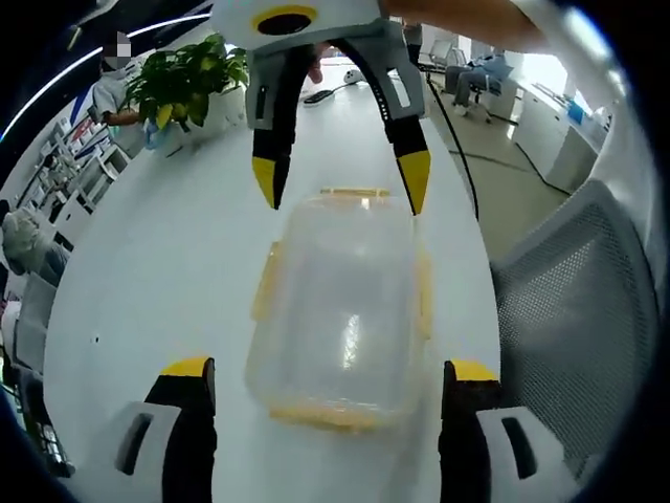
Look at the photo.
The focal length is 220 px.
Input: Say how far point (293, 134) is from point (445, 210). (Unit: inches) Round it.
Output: My estimate is 8 in.
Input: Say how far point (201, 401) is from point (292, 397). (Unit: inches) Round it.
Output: My estimate is 5 in.
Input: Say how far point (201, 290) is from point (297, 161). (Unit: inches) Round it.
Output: My estimate is 10 in.
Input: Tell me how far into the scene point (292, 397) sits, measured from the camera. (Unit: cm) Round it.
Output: The camera is 17 cm from point (292, 397).
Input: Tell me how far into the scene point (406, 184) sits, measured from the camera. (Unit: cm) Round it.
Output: Maybe 13 cm.
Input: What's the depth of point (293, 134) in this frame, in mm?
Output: It's 145 mm away.
